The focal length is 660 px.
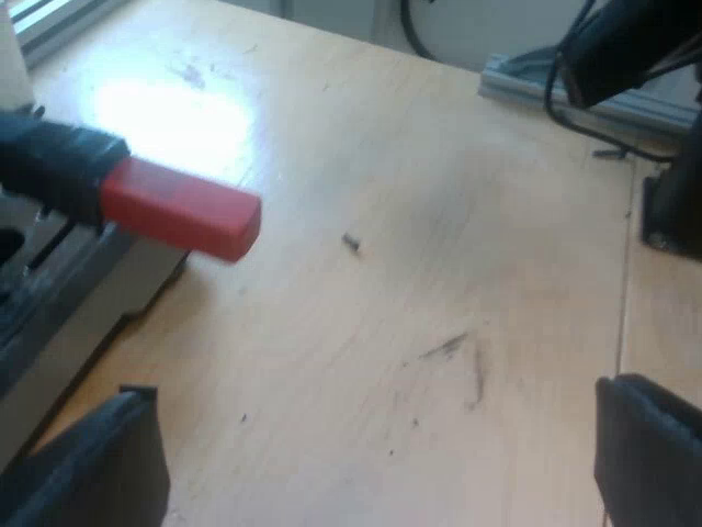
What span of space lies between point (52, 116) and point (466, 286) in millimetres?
311

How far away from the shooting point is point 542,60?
553 mm

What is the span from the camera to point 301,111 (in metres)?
0.51

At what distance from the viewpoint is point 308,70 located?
55.5cm

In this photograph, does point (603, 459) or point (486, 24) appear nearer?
point (603, 459)

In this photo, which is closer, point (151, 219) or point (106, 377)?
point (151, 219)

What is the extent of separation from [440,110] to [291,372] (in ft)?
0.93

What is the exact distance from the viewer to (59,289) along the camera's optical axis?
0.30m

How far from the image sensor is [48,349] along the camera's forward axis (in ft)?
0.94

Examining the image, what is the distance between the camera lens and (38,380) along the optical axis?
28.3 cm

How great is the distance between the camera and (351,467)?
31.5 centimetres

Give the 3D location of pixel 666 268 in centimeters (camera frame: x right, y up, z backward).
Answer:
(19.9, 0.8, -43.7)

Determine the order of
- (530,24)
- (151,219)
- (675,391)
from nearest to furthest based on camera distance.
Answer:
(151,219) → (675,391) → (530,24)

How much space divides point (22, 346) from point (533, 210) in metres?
0.33

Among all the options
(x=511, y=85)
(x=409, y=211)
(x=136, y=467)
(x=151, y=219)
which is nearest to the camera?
(x=136, y=467)

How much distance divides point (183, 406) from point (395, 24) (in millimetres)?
1027

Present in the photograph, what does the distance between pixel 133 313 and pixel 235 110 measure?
0.22 m

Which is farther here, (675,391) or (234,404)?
(675,391)

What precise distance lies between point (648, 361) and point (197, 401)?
9.83 inches

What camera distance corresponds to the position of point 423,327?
1.241 feet

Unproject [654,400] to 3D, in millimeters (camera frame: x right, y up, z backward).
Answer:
(45, -18, -103)

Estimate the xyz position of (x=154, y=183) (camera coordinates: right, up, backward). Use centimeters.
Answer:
(-6.7, 3.1, -21.6)

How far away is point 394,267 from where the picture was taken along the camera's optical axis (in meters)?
0.41
